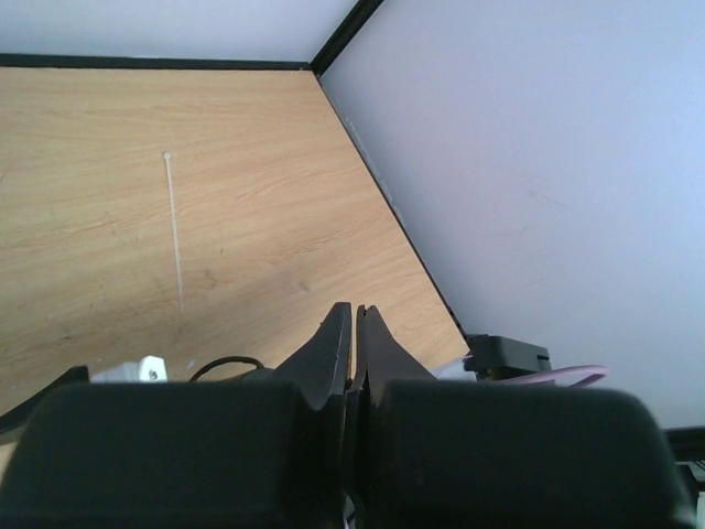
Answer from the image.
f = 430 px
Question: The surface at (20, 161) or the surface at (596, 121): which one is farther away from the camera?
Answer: the surface at (596, 121)

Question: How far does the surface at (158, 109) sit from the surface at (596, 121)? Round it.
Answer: 71 cm

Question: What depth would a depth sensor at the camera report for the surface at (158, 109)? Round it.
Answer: 67 cm

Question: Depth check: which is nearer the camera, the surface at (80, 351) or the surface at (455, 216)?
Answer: the surface at (80, 351)

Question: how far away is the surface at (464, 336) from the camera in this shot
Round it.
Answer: 95 cm

